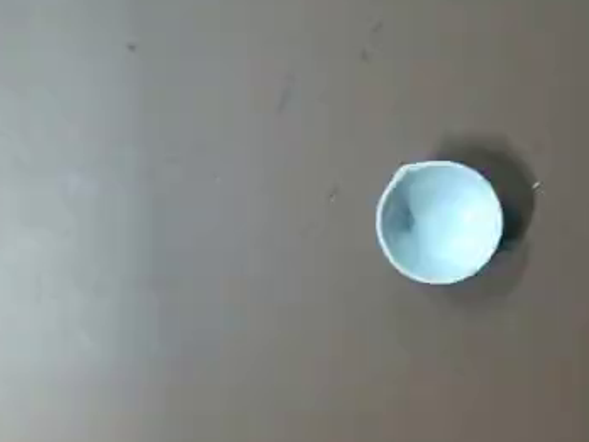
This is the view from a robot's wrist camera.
The breadth of the crucible is about seven centimetres.
